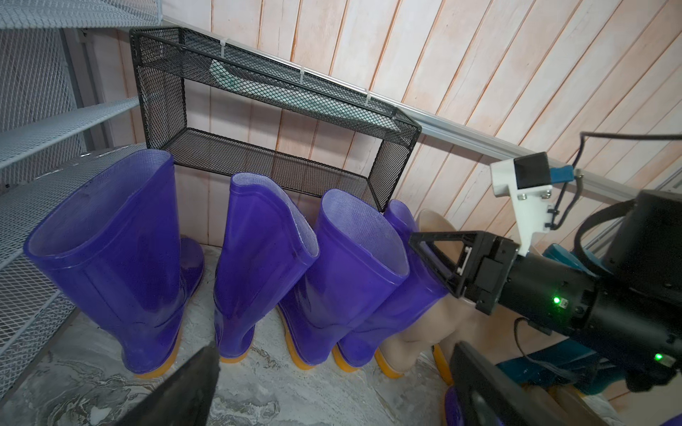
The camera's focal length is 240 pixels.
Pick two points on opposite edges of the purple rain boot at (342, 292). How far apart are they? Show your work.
Real span ~ 26.6 cm
Endpoints: (311, 368), (376, 210)
Apparent span = sqrt((376 - 311)**2 + (368 - 210)**2) = 171 px
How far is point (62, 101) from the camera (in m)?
0.316
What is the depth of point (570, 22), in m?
0.385
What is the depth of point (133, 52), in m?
0.235
